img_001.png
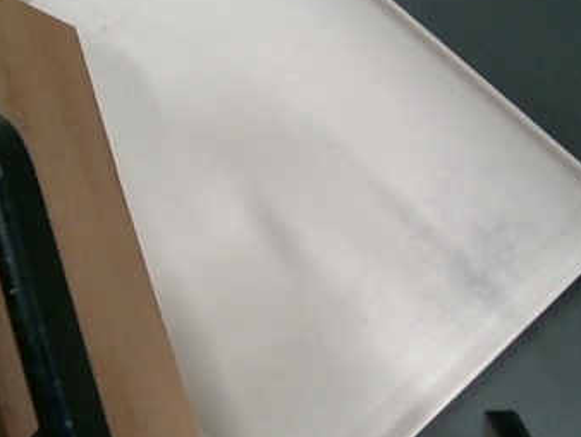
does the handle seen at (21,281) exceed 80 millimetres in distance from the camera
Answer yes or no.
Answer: yes
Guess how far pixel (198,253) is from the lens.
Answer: 407 millimetres
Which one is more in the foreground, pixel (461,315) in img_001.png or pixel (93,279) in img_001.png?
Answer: pixel (93,279) in img_001.png
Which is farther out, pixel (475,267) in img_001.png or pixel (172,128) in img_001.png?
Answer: pixel (172,128) in img_001.png
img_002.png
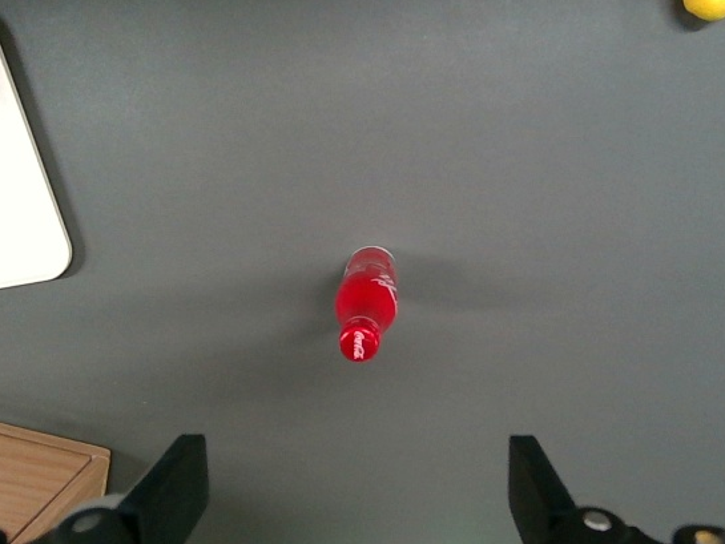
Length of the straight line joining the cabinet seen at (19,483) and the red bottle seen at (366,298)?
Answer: 426 millimetres
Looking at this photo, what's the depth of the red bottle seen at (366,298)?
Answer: 403 millimetres
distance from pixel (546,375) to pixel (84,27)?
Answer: 581 millimetres
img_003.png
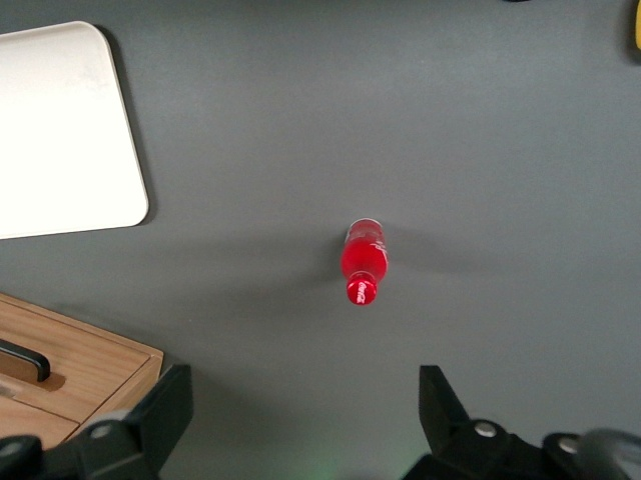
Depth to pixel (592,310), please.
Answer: 527 millimetres
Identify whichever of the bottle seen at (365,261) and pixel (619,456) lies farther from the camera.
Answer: the bottle seen at (365,261)
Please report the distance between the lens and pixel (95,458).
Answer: 88 millimetres
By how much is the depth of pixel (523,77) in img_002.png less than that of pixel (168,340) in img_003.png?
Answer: 145 millimetres
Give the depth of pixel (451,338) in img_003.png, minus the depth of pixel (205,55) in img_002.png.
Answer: 78 millimetres
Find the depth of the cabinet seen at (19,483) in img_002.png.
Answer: 536 millimetres
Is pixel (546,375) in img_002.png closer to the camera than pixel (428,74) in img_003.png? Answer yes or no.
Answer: no
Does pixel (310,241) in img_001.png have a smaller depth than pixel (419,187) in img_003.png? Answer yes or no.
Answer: yes
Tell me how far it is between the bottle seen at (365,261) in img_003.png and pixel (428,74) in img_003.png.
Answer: 249 millimetres
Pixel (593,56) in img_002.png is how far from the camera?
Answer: 466 millimetres
